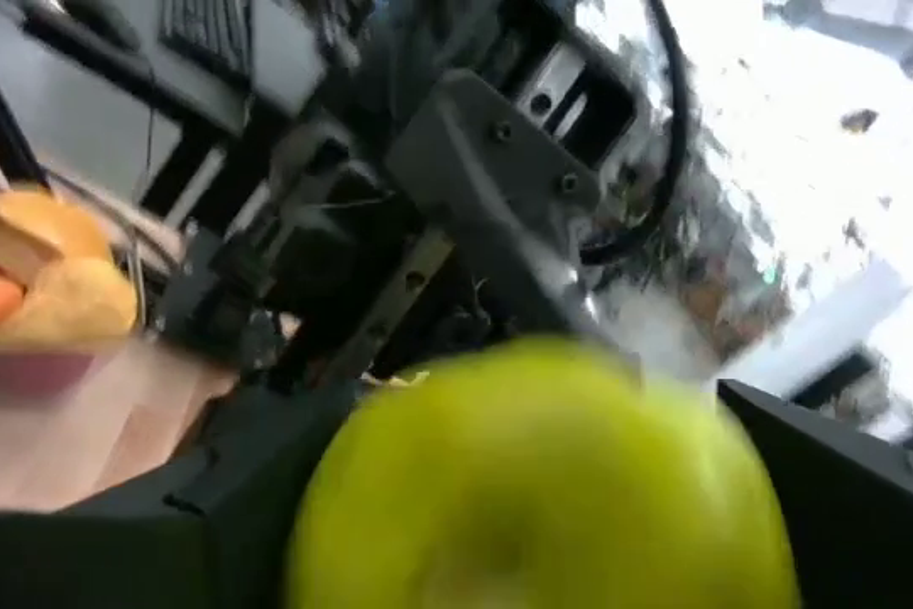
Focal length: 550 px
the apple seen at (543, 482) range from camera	7.7 centimetres
